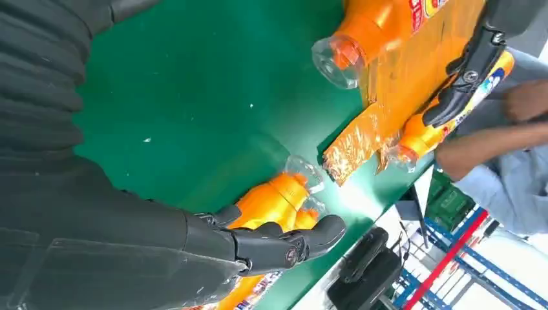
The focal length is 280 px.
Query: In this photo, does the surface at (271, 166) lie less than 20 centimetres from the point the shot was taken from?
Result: No
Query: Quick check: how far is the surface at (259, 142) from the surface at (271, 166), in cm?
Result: I get 4.7 centimetres.
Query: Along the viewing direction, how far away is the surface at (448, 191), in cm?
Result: I'd estimate 201.5 centimetres.
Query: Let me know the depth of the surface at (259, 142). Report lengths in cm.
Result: That's 33.6 centimetres.
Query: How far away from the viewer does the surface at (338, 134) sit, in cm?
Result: The depth is 42.7 centimetres.
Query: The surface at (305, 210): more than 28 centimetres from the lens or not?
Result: Yes
